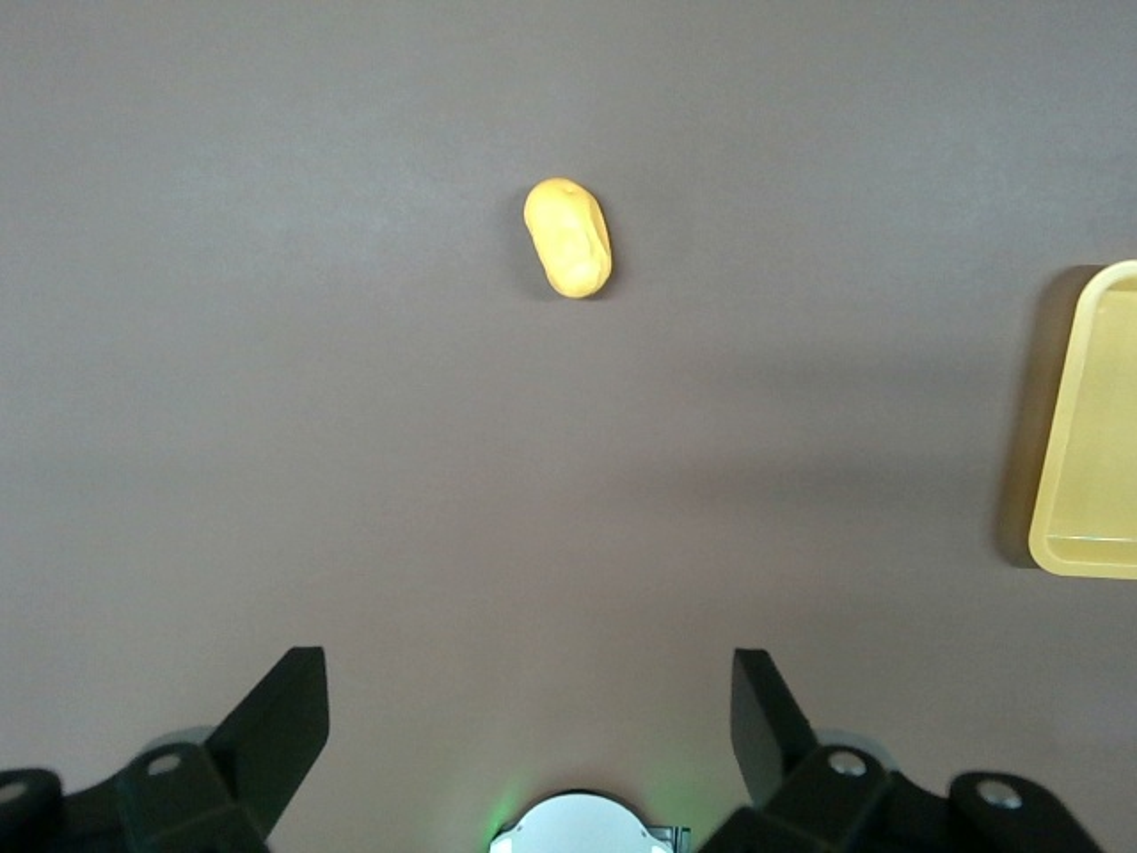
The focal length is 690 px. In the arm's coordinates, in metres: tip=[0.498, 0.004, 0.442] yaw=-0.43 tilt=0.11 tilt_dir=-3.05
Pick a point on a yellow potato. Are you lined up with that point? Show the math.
Yellow potato: pixel (571, 235)
Going straight down, the gripper lands at: (609, 434)
Error right in the picture ≈ -0.022 m
Error up in the picture ≈ 0.157 m
Picture right, in the arm's axes = (cos(yaw), sin(yaw)) = (cos(-0.43), sin(-0.43)) = (0.909, -0.417)
Picture up, in the arm's axes = (-sin(yaw), cos(yaw)) = (0.417, 0.909)
Move = error right × picture right + error up × picture up = -0.022 × (0.909, -0.417) + 0.157 × (0.417, 0.909) = (0.045, 0.152) m
New position = tip + move = (0.498, 0.004) + (0.045, 0.152) = (0.543, 0.156) m
Distance to move = √(0.045² + 0.152²) = 0.159 m
Lined up (within 0.02 m)? 0.159 ≥ 0.02, so no
